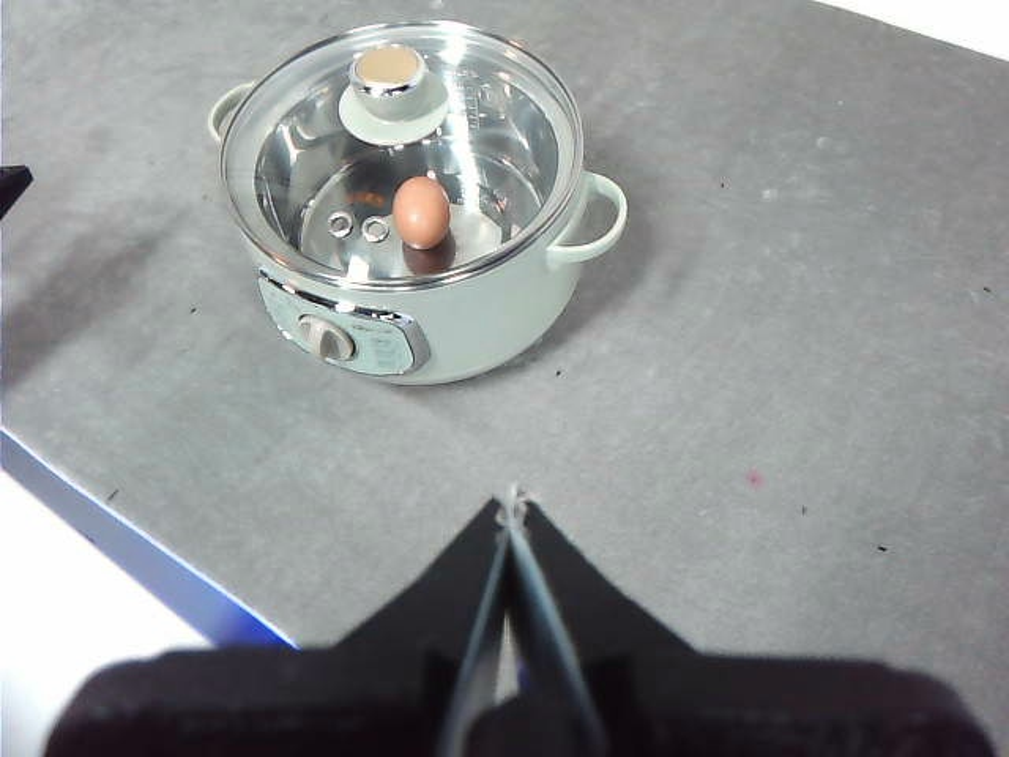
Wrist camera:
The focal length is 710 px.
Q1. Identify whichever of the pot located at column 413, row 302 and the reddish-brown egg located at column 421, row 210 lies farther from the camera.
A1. It would be the reddish-brown egg.

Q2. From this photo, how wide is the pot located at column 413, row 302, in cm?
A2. About 23.7 centimetres, judging by the image.

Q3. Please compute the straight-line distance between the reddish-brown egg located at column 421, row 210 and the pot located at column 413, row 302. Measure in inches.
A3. About 3.9 inches, straight-line.

